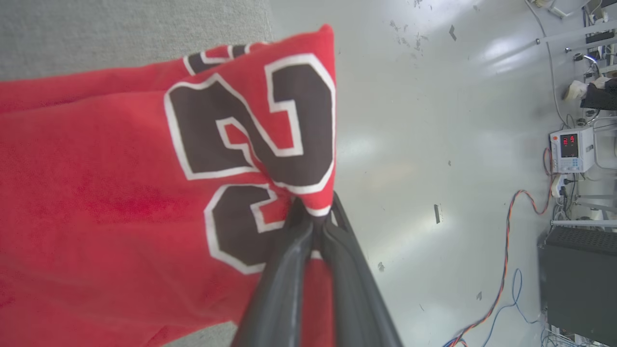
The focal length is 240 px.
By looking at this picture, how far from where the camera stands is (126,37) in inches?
5.25

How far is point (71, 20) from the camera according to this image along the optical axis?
4.70 inches

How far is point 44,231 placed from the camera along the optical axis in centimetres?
10.0

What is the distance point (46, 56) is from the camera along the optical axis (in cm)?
11.5

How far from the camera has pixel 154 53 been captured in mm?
142

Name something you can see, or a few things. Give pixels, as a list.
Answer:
- garment (96, 193)
- shiny floor (409, 144)

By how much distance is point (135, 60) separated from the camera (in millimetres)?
138

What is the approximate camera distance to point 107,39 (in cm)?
12.9
